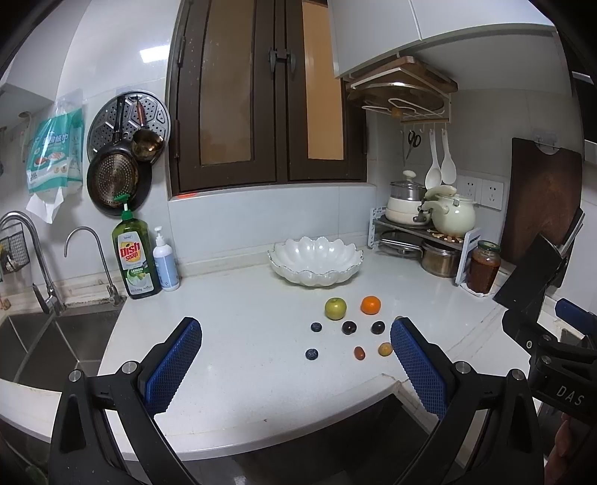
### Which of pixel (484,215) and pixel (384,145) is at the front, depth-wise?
Pixel (484,215)

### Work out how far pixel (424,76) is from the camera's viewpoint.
42 cm

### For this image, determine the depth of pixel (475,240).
55 cm

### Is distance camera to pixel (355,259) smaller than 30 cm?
Nope

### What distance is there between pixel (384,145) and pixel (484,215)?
48 cm

